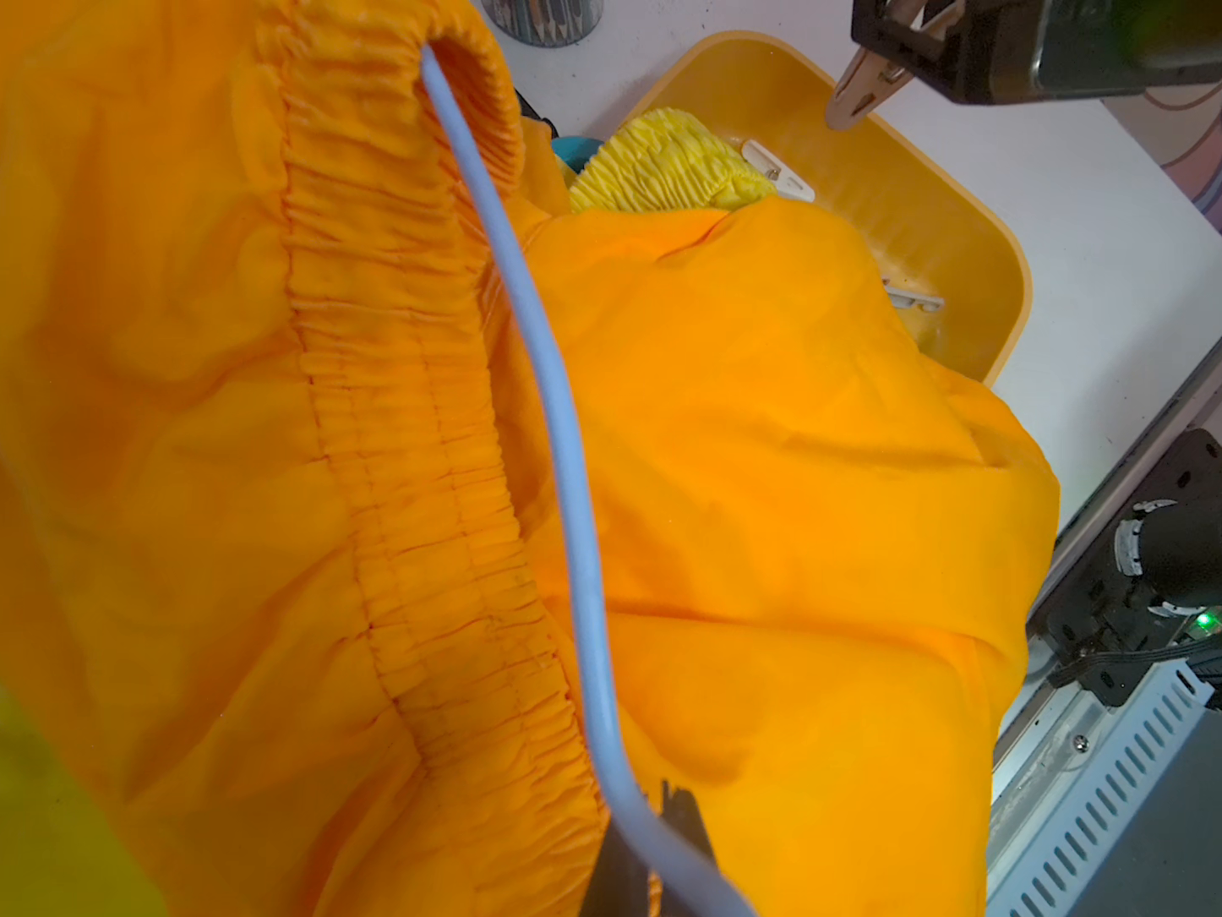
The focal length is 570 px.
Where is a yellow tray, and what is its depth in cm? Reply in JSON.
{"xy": [749, 86], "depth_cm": 36.3}
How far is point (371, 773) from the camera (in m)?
0.124
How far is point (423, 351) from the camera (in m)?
0.127
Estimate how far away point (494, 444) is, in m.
0.136
